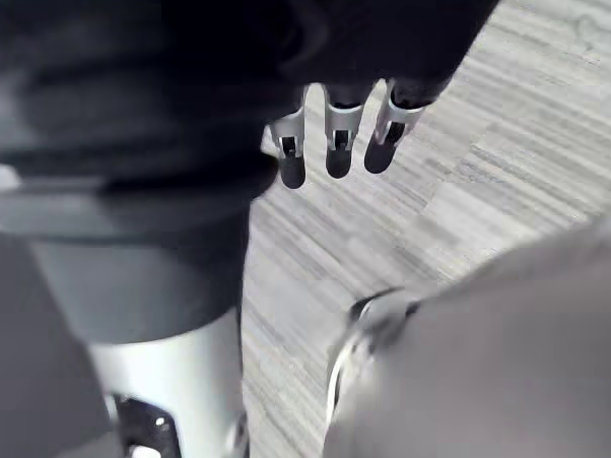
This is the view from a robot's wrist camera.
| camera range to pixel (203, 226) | 6 centimetres |
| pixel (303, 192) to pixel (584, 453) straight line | 73 centimetres |
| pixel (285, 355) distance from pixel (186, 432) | 75 centimetres |
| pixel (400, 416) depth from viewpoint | 16 centimetres |
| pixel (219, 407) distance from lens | 7 centimetres |
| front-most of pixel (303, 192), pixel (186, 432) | pixel (186, 432) |
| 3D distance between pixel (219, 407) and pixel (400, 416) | 13 centimetres |
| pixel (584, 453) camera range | 11 centimetres |
